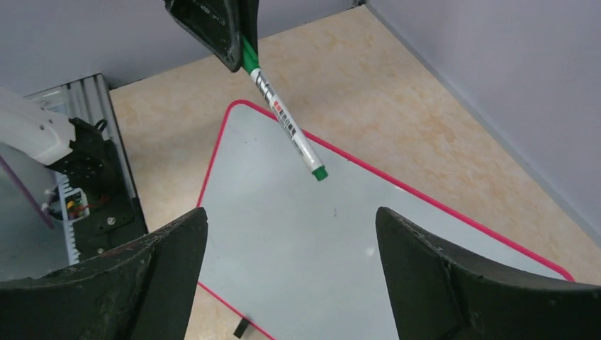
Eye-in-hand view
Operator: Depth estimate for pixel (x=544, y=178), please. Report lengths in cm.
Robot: 59.7
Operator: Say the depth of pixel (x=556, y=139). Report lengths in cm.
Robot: 55.3
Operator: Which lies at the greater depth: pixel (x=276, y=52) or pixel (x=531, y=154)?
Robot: pixel (x=276, y=52)
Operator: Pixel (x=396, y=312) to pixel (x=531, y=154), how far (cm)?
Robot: 65.7
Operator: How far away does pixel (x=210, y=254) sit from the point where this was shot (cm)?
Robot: 45.7
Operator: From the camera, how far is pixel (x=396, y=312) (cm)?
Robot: 11.5
